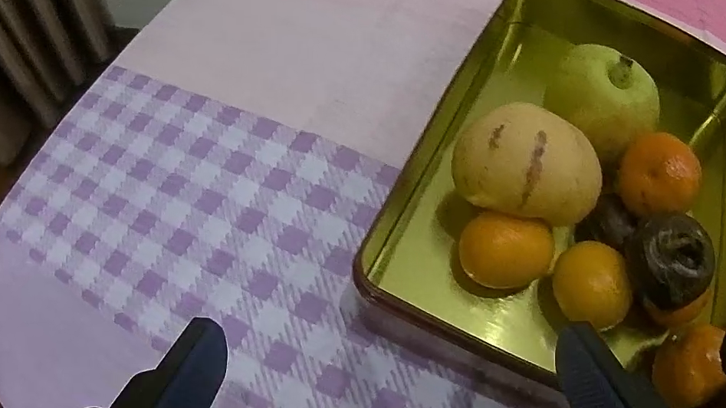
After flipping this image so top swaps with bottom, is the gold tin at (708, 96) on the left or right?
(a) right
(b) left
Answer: a
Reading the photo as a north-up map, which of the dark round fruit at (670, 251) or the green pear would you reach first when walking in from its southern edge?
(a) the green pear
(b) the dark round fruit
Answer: b
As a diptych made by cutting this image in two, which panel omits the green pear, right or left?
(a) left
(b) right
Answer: a
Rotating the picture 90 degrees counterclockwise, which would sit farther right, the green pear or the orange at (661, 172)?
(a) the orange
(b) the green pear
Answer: a
